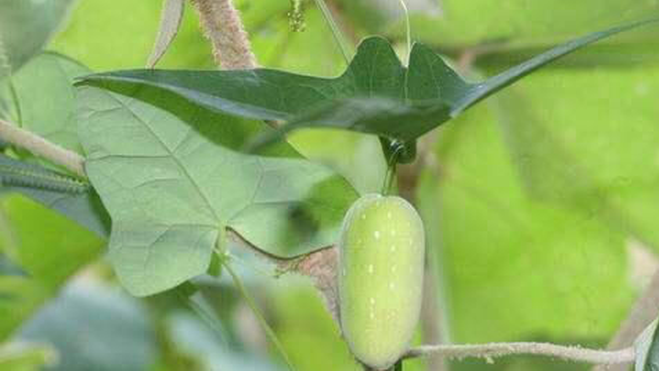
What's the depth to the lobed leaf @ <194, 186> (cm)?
Along the camera's viewing axis, the lobed leaf @ <194, 186> is 45.3 centimeters out.
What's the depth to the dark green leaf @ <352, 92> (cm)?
Along the camera's viewing axis, the dark green leaf @ <352, 92> is 41.5 centimeters out.
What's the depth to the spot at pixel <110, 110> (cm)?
Along the camera's viewing axis, the spot at pixel <110, 110> is 44.2 centimeters out.
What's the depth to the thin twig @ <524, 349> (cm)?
Along the camera's viewing axis, the thin twig @ <524, 349> is 42.3 centimeters out.
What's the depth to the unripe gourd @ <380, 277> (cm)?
Along the camera's viewing axis, the unripe gourd @ <380, 277> is 41.3 centimeters out.
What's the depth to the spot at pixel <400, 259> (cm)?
Along the camera's viewing axis, the spot at pixel <400, 259> is 41.5 centimeters out.
